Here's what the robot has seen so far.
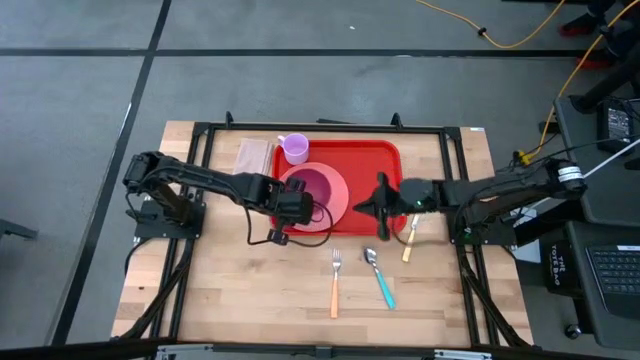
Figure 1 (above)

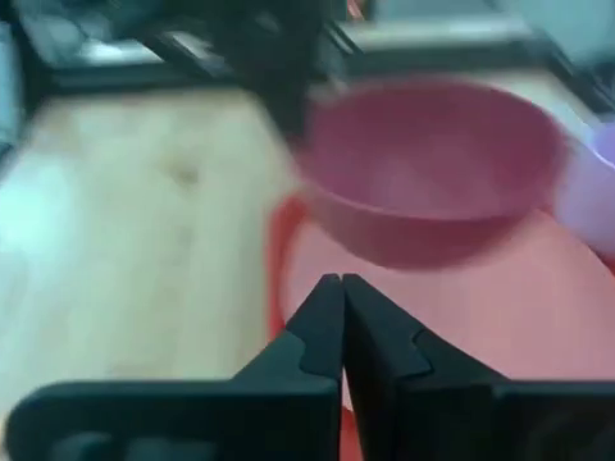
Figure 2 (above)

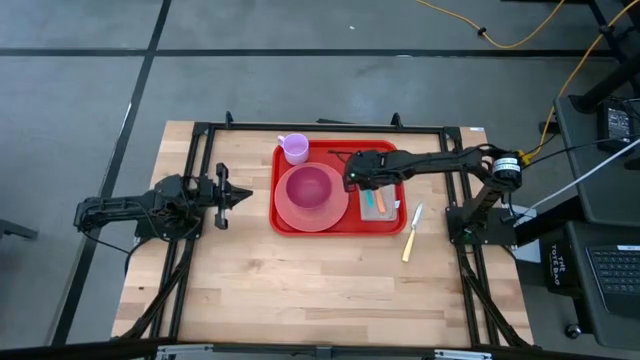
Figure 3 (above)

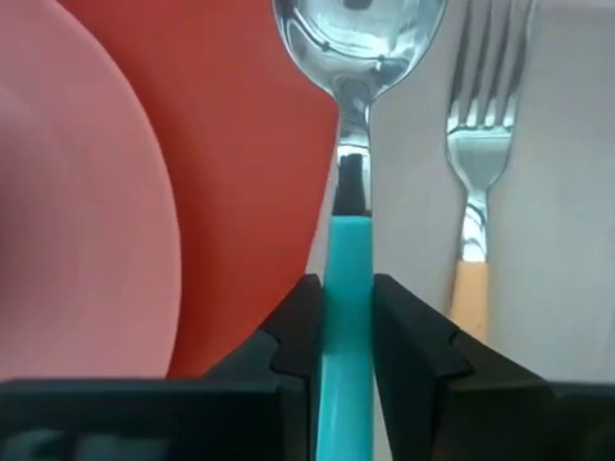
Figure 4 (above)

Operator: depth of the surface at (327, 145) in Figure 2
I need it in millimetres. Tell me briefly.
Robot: Around 242 mm.
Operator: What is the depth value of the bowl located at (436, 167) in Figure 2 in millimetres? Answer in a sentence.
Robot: It's 253 mm away.
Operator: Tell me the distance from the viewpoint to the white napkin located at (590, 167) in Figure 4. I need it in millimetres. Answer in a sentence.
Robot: It's roughly 140 mm from the lens.
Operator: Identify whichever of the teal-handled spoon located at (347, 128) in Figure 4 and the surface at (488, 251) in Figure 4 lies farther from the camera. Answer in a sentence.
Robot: That's the surface at (488, 251) in Figure 4.
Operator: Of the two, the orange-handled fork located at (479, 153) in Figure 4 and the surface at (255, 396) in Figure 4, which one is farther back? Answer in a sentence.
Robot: The orange-handled fork located at (479, 153) in Figure 4 is further away.
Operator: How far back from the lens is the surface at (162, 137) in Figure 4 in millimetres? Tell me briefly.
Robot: 166 mm from the camera.
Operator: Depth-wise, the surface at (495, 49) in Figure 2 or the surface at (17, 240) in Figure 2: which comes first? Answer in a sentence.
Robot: The surface at (17, 240) in Figure 2 is nearer the lens.
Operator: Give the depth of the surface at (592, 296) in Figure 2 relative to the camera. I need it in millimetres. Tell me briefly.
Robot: 301 mm, roughly.
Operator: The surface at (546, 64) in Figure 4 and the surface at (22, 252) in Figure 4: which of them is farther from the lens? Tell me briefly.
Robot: Probably the surface at (22, 252) in Figure 4.
